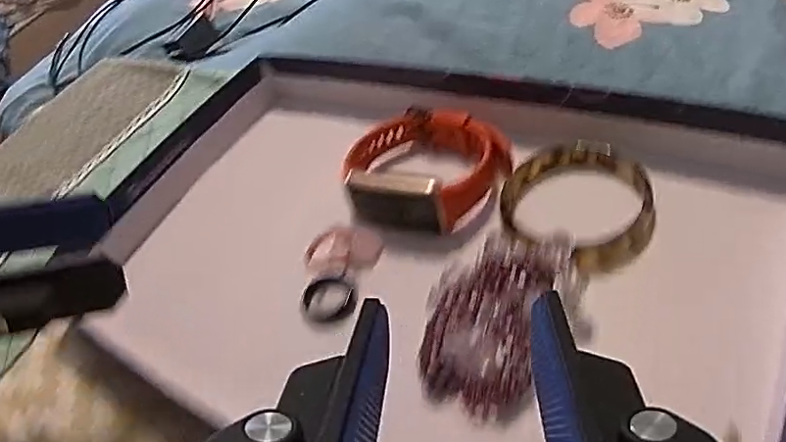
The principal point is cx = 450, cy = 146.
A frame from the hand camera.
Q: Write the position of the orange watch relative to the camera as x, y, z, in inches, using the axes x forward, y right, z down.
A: (9.5, -1.0, 0.5)
